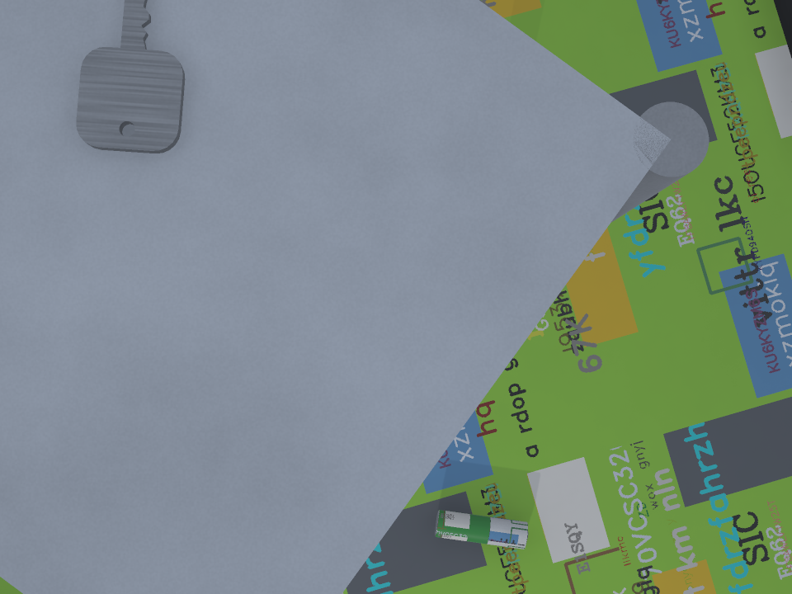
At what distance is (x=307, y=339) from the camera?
0.29 metres

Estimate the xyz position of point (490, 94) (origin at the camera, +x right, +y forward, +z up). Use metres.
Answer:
(0.025, 0.296, 0.053)

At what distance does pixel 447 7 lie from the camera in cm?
29.7

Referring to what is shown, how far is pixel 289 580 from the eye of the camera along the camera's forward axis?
0.938 feet

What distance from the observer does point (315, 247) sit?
0.958 feet

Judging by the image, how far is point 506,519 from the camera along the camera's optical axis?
88.0 cm

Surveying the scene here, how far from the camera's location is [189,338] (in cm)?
29.0

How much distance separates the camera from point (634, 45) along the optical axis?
91.9 cm

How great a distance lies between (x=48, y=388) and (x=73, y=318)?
0.02 m

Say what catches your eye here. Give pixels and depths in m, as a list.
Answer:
- key [131,91]: 0.290 m

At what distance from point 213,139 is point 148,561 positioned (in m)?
0.11

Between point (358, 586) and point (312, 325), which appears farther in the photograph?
point (358, 586)

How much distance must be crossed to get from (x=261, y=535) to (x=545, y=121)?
0.13 meters

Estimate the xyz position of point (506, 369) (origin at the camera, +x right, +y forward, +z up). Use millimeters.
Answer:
(88, 898, -57)

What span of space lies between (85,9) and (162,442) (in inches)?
4.50

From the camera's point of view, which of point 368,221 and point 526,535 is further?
point 526,535

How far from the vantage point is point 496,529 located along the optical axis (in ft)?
2.85

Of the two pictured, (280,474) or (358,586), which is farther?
(358,586)
